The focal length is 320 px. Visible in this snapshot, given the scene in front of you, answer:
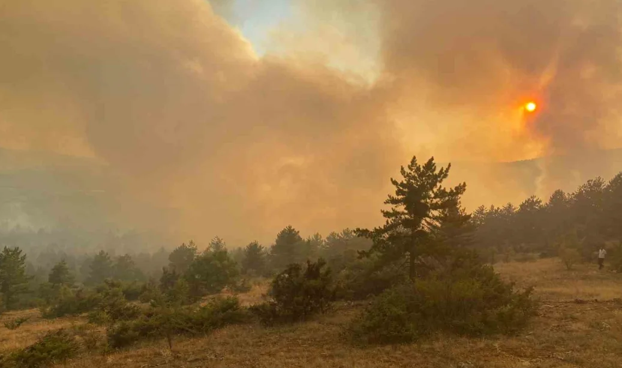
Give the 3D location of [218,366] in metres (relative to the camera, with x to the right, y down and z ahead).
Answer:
(-3.35, 6.57, 11.57)

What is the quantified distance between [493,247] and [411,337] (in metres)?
46.8

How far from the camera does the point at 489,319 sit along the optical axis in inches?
531

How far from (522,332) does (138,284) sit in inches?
1682

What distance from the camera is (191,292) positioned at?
36990 mm

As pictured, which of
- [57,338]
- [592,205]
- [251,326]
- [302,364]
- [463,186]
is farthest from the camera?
[592,205]

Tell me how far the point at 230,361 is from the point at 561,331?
13.1 meters

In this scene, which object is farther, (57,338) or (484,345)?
(57,338)

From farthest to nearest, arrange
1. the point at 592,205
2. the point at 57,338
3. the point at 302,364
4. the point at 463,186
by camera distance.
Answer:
the point at 592,205, the point at 463,186, the point at 57,338, the point at 302,364

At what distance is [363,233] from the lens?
21055mm

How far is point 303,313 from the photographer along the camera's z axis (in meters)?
18.3

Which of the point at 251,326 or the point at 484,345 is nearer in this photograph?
the point at 484,345

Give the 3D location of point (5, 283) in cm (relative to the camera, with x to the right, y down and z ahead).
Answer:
(-4241, 1379, 4427)

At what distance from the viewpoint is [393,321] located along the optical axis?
13.3 metres

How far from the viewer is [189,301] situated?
31339 millimetres

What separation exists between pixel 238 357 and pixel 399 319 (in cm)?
666

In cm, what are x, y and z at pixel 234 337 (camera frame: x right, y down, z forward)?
(-371, 749, 1568)

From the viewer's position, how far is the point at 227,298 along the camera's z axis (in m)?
20.0

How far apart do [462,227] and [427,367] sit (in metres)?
23.6

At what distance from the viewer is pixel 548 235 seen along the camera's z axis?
54663 millimetres

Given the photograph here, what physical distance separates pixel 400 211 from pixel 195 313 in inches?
537

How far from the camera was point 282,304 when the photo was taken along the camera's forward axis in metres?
18.5
